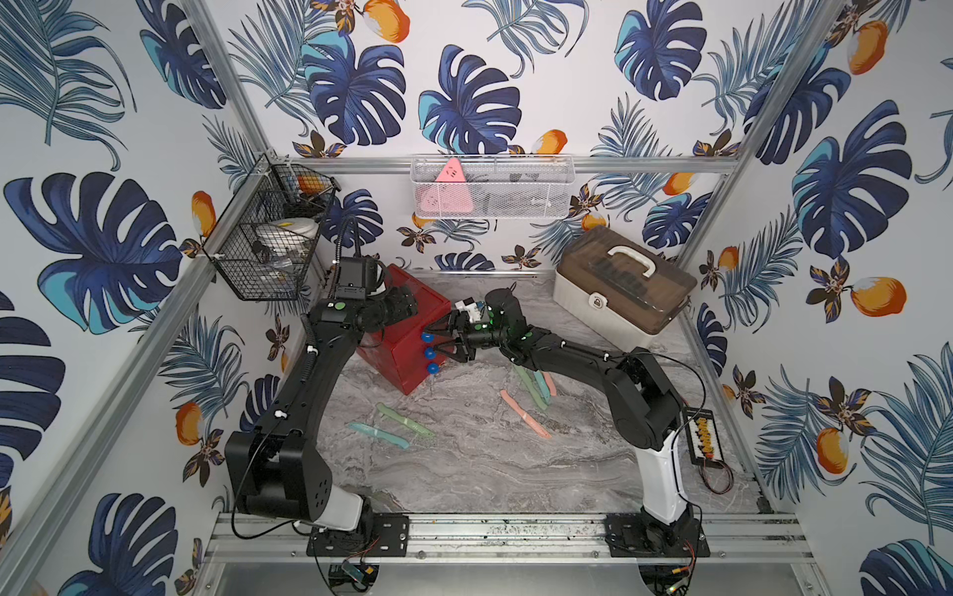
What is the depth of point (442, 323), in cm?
81.6
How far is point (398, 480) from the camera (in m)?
0.838
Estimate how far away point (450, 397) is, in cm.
96.4
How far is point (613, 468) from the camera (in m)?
0.849
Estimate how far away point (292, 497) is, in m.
0.432
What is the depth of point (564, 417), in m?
0.930
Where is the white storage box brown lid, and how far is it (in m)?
(604, 272), 0.946 m
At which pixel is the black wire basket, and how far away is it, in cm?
(263, 247), 84.2 cm
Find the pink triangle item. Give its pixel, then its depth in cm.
(449, 197), 89.4 cm
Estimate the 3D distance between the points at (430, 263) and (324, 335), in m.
0.760
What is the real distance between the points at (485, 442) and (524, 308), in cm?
44.3
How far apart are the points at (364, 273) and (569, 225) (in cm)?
72.1
